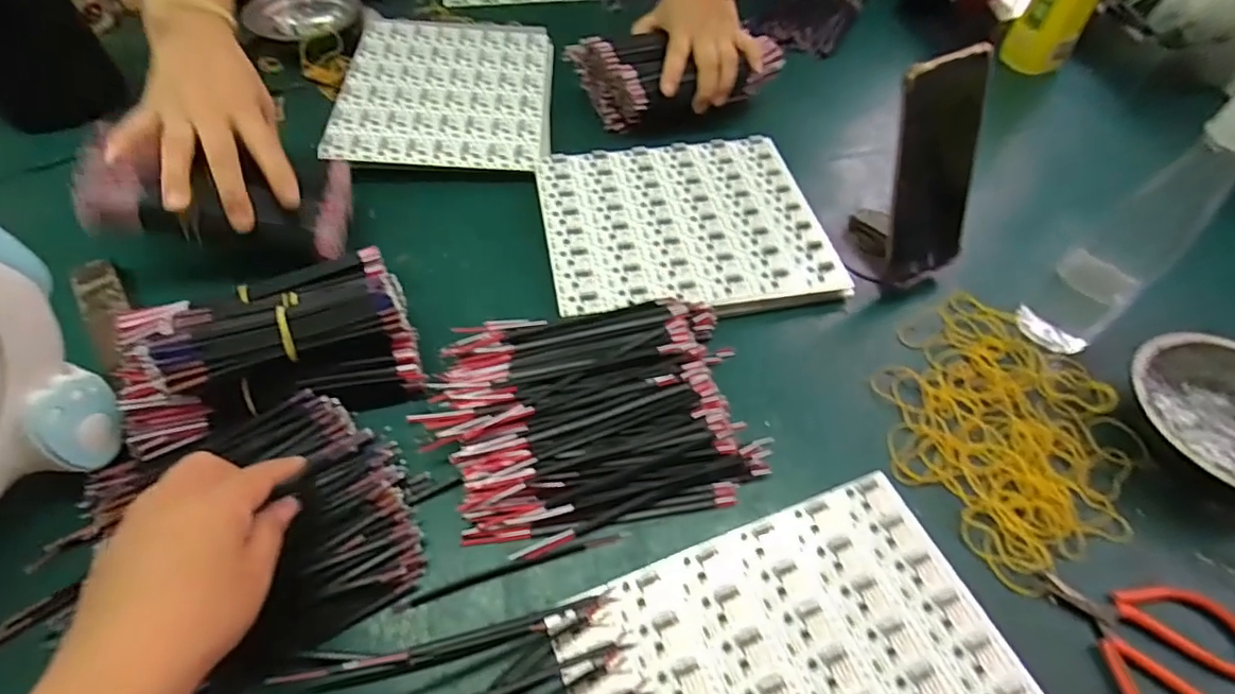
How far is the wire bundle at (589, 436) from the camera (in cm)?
40.8
